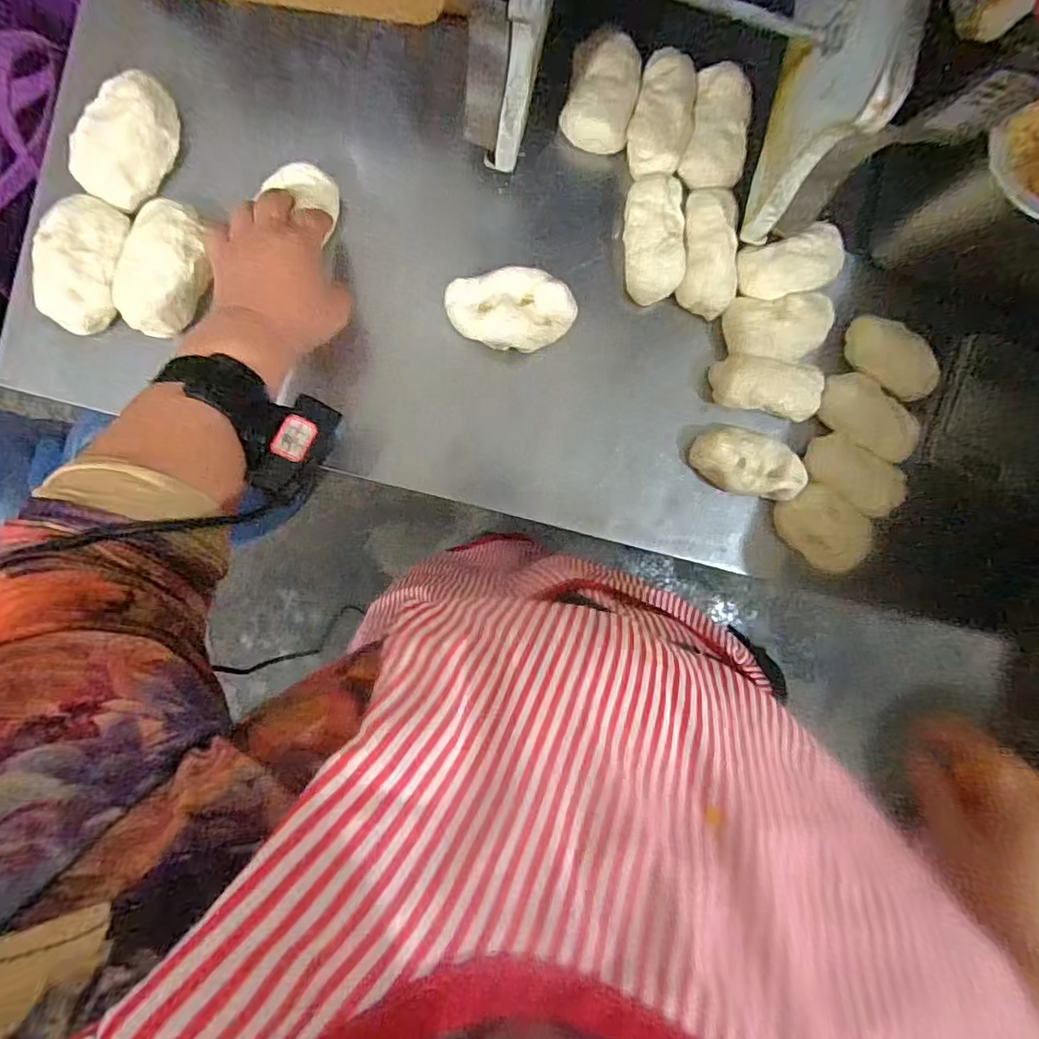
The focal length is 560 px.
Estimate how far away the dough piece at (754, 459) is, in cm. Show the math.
Edges: (687, 447), (807, 481)
Real span: about 10.9 cm
Apparent span = sqrt((807 - 687)^2 + (481 - 447)^2) = 125 px
Distance = focal length * real span / apparent span = 560 * 10.9 / 125 = 48.8 cm
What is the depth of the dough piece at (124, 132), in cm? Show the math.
Edges: (162, 84), (86, 193)
Real span: about 10.2 cm
Apparent span = sqrt((162 - 86)^2 + (193 - 84)^2) = 133 px
Distance = focal length * real span / apparent span = 560 * 10.2 / 133 = 42.9 cm
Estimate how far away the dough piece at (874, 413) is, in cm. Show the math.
Edges: (824, 389), (918, 442)
Real span: about 9.5 cm
Apparent span = sqrt((918 - 824)^2 + (442 - 389)^2) = 108 px
Distance = focal length * real span / apparent span = 560 * 9.5 / 108 = 49.3 cm
